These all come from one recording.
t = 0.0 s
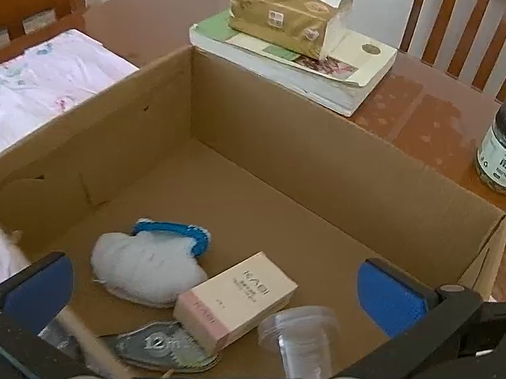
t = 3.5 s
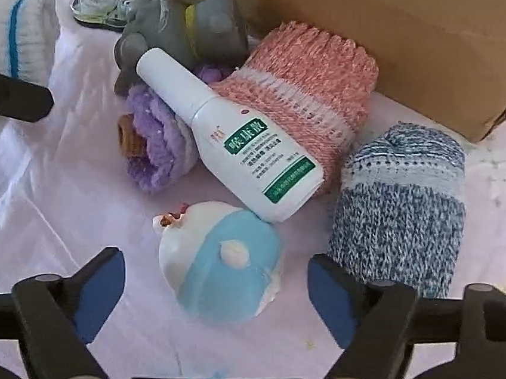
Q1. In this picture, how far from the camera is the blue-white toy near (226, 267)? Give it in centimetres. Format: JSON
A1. {"value_cm": 14.6}

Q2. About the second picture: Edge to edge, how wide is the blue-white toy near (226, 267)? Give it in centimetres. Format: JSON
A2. {"value_cm": 4.3}

